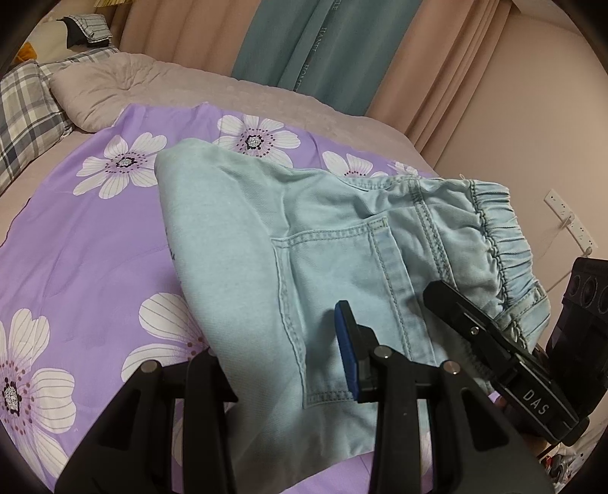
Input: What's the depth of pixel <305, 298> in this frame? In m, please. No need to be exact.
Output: 0.13
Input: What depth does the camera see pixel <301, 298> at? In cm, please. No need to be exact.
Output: 13
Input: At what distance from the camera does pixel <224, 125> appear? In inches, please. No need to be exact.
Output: 20
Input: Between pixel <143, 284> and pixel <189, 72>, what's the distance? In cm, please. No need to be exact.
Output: 108
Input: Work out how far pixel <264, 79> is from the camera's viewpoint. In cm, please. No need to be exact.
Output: 98
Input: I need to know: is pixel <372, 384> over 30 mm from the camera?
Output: Yes.
